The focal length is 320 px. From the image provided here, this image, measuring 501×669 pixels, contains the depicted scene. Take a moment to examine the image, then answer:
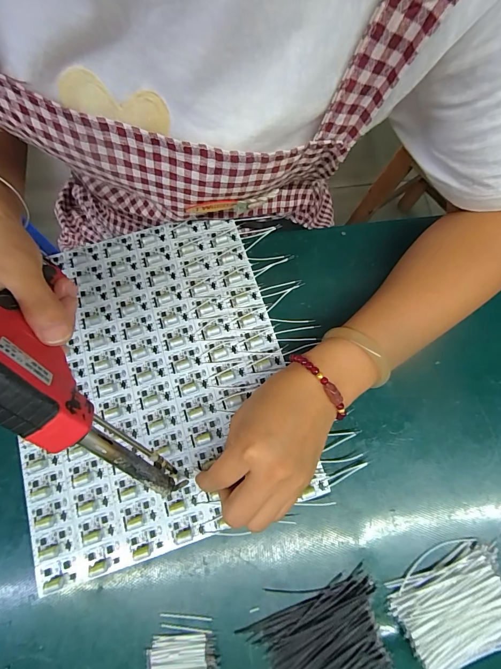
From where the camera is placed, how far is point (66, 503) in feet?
0.887

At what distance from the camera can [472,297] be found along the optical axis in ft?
0.860

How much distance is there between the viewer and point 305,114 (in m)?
0.199

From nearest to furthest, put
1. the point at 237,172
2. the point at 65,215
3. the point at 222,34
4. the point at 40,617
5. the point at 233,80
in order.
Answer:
the point at 222,34 → the point at 233,80 → the point at 237,172 → the point at 40,617 → the point at 65,215

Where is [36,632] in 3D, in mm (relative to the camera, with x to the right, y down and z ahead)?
(-163, 228, 247)

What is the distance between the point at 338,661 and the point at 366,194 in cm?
87.3

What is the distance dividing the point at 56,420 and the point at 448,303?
0.925 ft

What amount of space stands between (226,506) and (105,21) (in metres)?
0.287

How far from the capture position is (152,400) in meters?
0.287

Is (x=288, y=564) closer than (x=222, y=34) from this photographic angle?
No

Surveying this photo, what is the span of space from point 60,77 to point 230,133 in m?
0.101

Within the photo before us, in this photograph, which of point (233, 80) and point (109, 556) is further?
point (109, 556)

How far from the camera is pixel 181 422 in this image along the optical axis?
0.288m

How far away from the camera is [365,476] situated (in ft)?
0.917

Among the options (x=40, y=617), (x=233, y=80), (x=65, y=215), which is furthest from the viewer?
(x=65, y=215)

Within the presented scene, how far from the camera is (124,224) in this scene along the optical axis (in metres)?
0.373

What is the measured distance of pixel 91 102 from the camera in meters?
0.198

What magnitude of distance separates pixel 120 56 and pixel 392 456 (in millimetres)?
343

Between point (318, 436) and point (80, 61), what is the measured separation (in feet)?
0.905

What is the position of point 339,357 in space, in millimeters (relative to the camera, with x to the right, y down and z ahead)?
(68, 18, 250)

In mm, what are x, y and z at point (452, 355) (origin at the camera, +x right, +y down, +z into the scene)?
(193, 20, 309)

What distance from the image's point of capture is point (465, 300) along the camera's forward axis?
10.23 inches

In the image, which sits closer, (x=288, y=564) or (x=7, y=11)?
(x=7, y=11)
